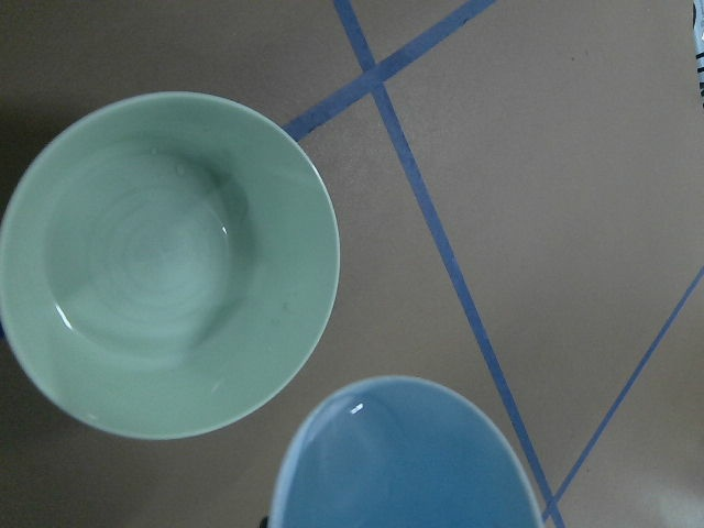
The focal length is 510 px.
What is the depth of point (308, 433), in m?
0.178
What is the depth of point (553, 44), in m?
0.361
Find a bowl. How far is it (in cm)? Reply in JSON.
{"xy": [169, 242], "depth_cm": 21.1}
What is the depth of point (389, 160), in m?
0.283
